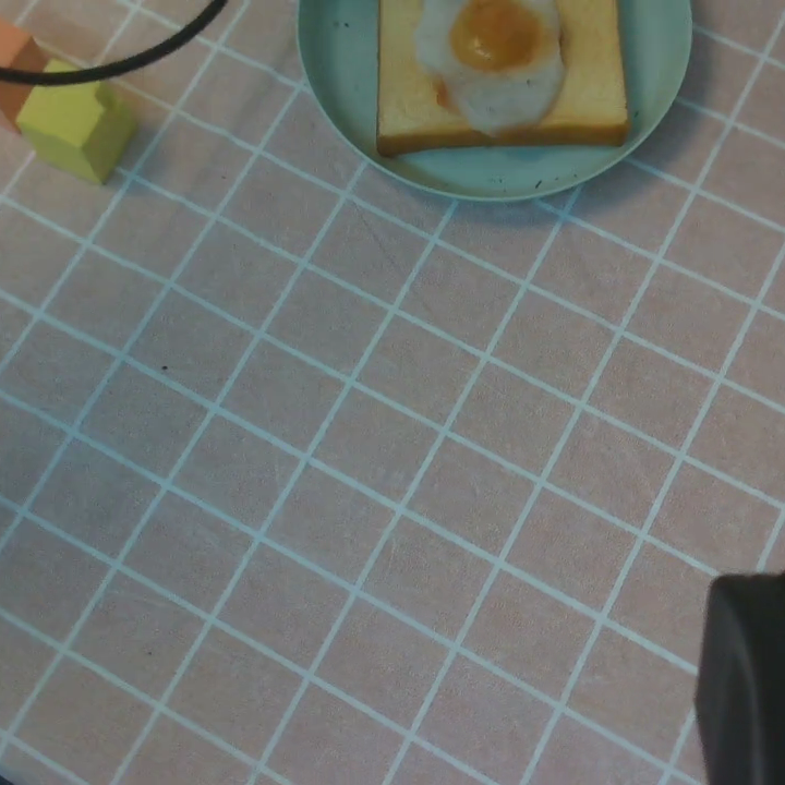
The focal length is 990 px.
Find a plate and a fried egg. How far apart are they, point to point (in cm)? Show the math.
Plate: at (479, 172), depth ≈ 46.9 cm
Fried egg: at (484, 39), depth ≈ 45.4 cm
Difference in the image plane ≈ 5.7 cm
Depth difference = 46.9 − 45.4 = 1.5 cm
Straight-line distance = √(difference in the image plane² + depth difference²) = √(5.7² + 1.5²) = 5.9 cm
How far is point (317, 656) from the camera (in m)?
0.414
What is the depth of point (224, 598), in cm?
42.2
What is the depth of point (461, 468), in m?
0.435
